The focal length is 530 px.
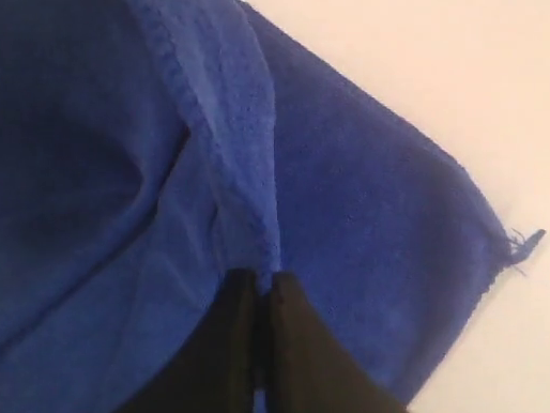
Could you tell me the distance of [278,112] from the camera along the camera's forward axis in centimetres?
24.9

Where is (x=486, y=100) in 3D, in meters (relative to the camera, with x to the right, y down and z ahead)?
(0.106, -0.054, 0.267)

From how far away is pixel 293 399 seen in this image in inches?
2.83

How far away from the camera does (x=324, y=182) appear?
248mm

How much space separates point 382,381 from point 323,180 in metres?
0.093

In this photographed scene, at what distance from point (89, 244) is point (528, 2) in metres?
0.250

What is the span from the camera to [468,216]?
0.247 m

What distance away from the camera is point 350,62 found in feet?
0.877

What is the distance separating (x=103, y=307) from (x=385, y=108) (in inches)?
6.45

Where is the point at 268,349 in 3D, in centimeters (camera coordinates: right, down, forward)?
(-0.1, 2.6, 10.0)

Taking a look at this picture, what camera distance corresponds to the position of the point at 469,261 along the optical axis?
24.4cm

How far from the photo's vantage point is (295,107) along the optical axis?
248 millimetres

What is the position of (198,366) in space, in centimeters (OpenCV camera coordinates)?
(-1.1, 2.3, 7.9)

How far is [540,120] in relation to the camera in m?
0.267

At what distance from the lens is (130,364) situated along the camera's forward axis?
0.235m

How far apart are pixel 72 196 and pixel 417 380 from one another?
0.179 metres

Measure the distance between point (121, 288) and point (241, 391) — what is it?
17.9cm

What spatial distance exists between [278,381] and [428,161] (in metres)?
0.191
